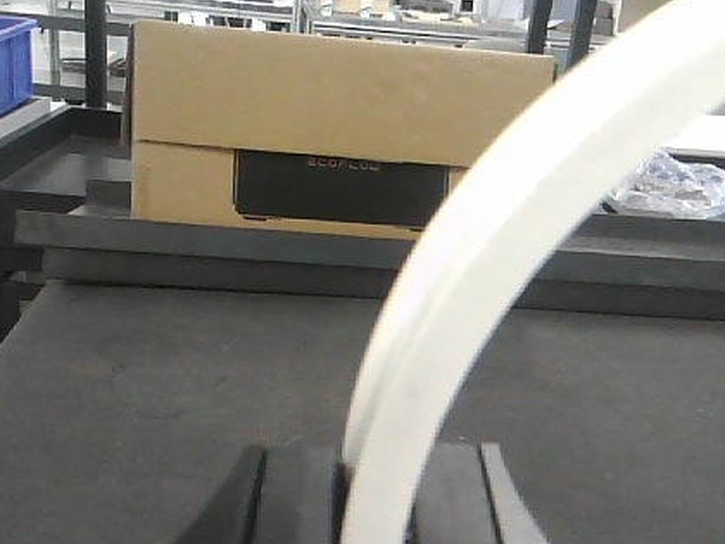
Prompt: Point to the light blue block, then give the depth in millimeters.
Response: I don't see any light blue block in this image.

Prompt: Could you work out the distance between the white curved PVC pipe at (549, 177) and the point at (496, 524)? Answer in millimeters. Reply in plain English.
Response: I get 36 millimetres.

